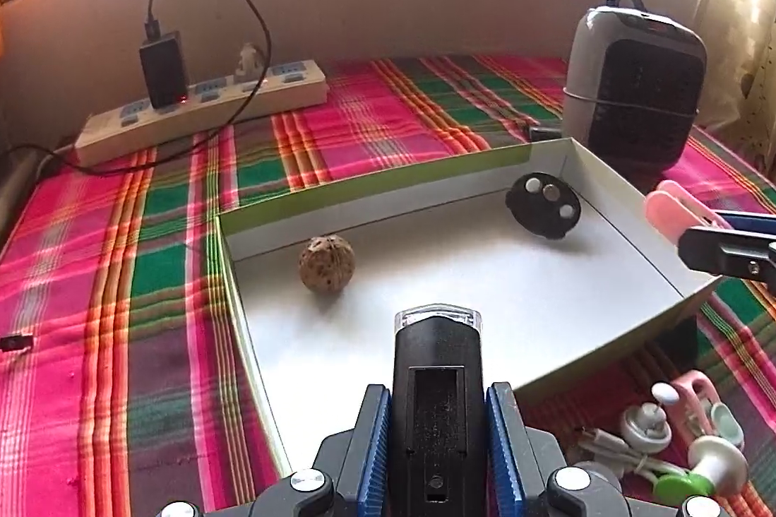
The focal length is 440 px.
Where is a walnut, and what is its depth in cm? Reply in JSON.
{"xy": [329, 256], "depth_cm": 20.0}
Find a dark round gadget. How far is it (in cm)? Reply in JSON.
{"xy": [544, 205], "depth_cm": 25.8}
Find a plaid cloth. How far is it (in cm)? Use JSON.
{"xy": [125, 412], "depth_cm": 16.2}
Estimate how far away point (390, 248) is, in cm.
24.6
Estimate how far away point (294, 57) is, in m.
0.441
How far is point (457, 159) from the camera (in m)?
0.256
